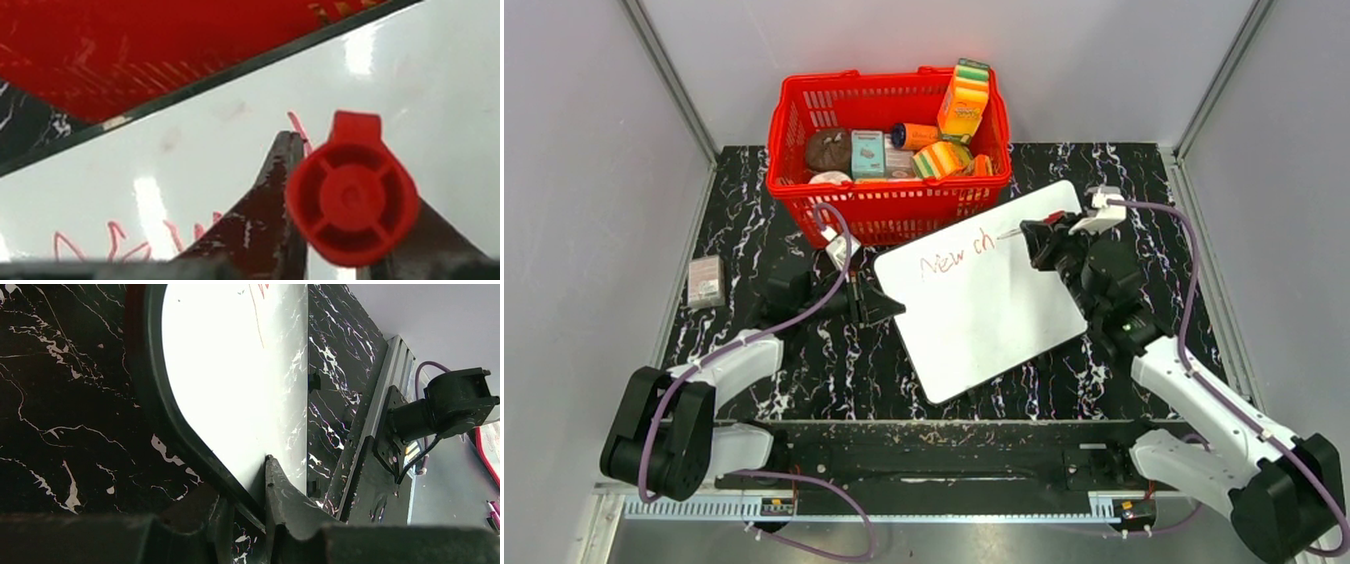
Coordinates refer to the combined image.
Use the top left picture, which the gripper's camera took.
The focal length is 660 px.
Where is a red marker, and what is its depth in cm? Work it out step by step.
Location: (351, 188)
Opposite edges: (307, 239), (392, 153)
Size in the image = √((392 − 307)² + (239 − 153)²) = 121 px
Real size ≈ 1.4 cm
Distance from the camera = focal length × real size / size in the image = 660 × 1.4 / 121 = 7.6 cm
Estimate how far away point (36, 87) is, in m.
0.53
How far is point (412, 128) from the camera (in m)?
0.24
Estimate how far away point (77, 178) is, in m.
0.29
